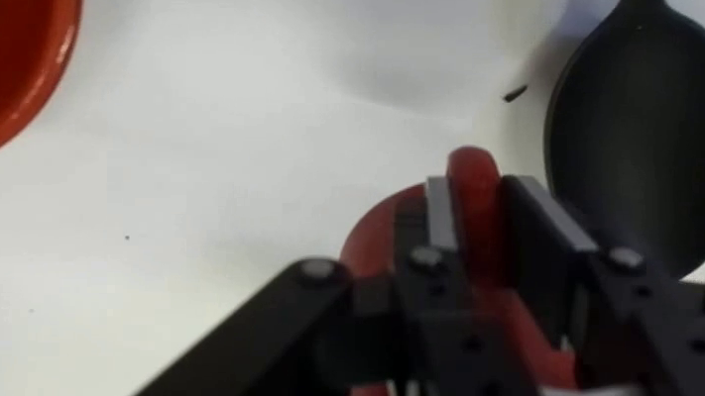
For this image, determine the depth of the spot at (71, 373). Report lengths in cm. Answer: Around 38.5 cm.
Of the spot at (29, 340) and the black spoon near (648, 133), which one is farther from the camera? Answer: The spot at (29, 340).
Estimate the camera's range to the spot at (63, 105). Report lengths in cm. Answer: Around 26.4 cm.
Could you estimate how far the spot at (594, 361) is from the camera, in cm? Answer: Around 13.1 cm.
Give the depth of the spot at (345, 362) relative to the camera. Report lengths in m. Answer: Around 0.120 m.
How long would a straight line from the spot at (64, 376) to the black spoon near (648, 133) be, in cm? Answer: Around 30.9 cm.
